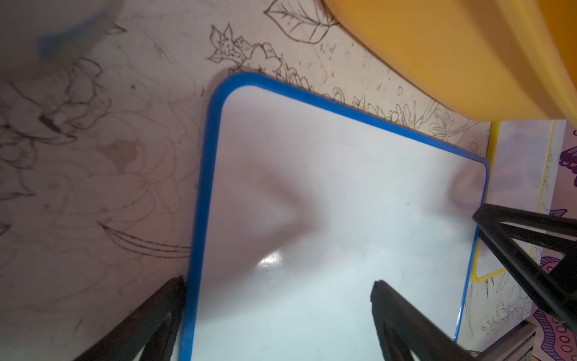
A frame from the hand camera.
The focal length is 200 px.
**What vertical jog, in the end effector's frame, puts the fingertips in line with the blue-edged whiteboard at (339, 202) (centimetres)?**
1.2 centimetres up

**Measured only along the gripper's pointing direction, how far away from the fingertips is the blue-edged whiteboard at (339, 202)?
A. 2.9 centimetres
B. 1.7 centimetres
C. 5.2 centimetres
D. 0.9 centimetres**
C.

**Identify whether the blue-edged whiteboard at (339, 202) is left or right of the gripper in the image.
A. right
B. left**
A.

